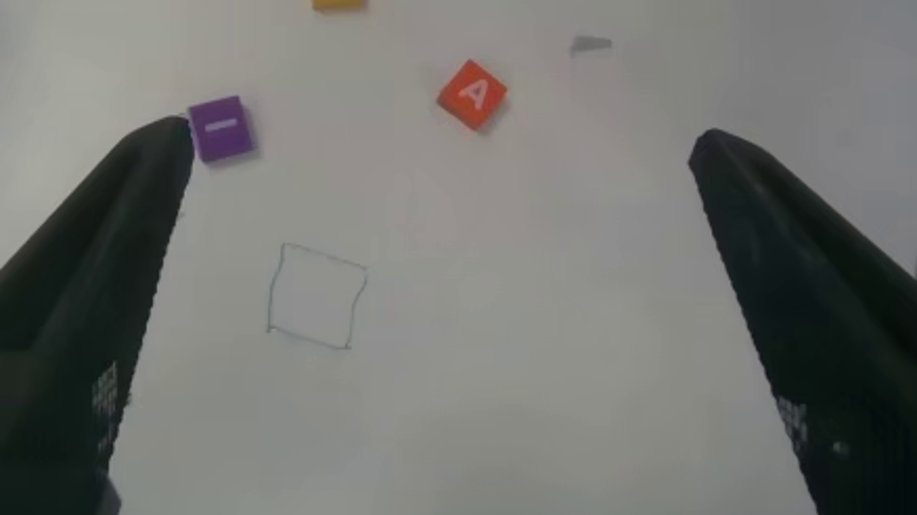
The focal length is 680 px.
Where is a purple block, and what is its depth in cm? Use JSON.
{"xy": [222, 137], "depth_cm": 37.8}
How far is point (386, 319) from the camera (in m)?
0.382
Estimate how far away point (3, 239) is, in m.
0.364
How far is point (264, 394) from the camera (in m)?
0.365
